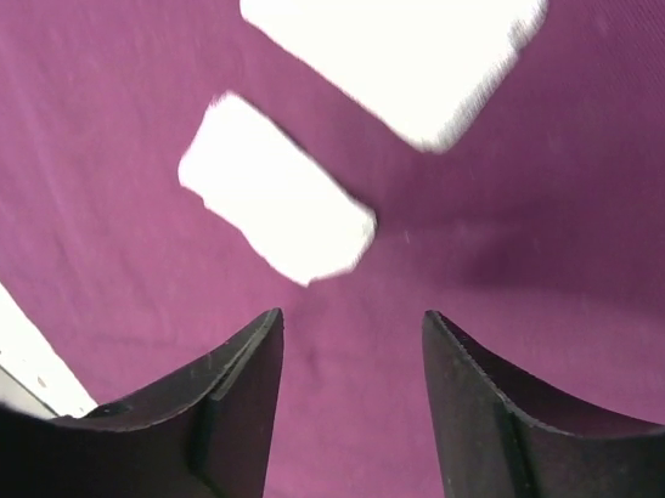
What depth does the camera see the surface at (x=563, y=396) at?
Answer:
About 81 mm.
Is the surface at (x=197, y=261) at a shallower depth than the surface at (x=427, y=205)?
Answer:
No.
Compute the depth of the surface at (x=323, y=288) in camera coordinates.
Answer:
About 188 mm.
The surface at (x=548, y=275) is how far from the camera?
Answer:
About 136 mm.
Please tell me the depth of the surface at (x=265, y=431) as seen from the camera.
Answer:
About 120 mm.
